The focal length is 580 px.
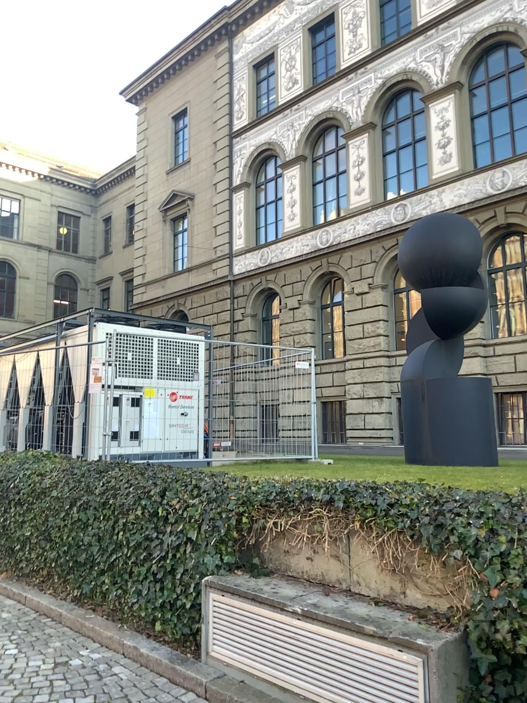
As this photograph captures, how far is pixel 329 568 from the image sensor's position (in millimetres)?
3561

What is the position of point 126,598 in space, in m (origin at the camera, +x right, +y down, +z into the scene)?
(-1.06, 1.99, 4.56)

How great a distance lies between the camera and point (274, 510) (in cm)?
387

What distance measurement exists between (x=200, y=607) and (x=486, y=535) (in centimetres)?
202

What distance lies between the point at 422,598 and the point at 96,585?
301cm

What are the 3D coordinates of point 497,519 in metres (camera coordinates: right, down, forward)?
(1.11, 0.83, 2.77)

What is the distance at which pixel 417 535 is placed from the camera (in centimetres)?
308

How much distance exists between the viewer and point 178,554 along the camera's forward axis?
13.7 ft

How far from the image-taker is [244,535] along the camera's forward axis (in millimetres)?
3965

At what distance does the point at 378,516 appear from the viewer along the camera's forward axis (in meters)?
3.29

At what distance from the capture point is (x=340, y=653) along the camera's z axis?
297cm

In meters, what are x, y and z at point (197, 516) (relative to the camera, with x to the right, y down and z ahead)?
(-0.47, 1.26, 4.27)

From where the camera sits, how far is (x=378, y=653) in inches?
111

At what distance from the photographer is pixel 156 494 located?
188 inches
